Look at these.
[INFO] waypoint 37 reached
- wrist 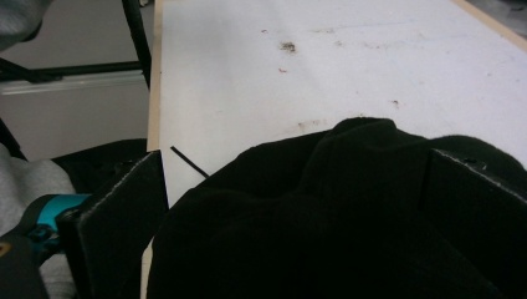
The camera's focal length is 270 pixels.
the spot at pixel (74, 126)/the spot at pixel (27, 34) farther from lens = The spot at pixel (74, 126)
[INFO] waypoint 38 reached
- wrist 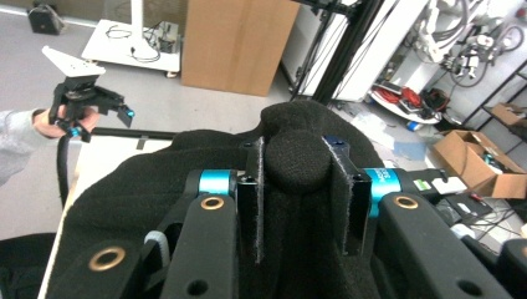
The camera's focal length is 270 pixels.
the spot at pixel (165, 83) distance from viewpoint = 2090 mm
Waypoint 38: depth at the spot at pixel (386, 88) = 2799 mm
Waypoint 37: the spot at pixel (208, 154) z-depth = 250 mm
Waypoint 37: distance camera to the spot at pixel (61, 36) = 1494 mm
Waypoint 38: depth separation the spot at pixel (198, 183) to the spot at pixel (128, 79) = 1914 mm
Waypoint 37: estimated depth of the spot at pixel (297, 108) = 292 mm
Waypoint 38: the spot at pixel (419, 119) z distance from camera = 2721 mm
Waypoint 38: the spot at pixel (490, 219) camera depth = 2046 mm
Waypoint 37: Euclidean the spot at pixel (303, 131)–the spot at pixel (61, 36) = 1797 mm
